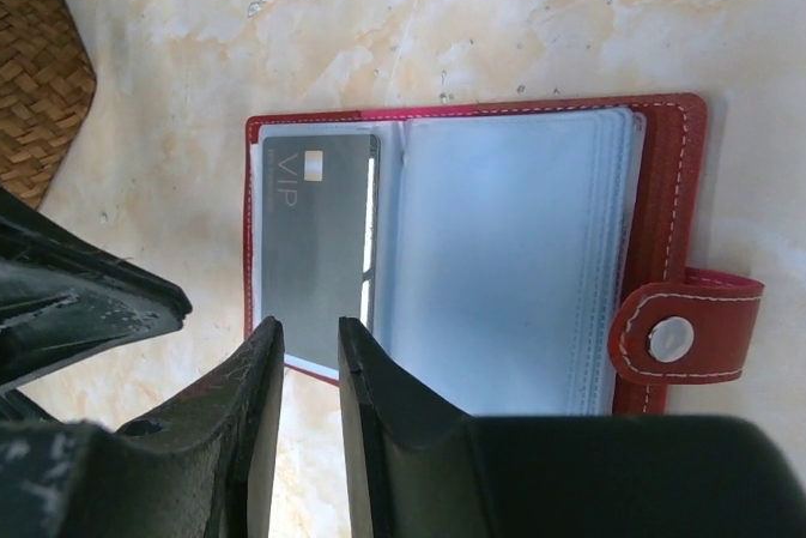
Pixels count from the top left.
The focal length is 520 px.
With 12 o'clock as straight ahead, which is closer to the direction of the card holder at (686, 310) for a viewer in front of the camera looking back at it: 9 o'clock or 3 o'clock?
9 o'clock

If one sentence says the card holder at (686, 310) is not left of centre and another says the card holder at (686, 310) is not right of centre, which sentence is correct, the second or the first?
The first

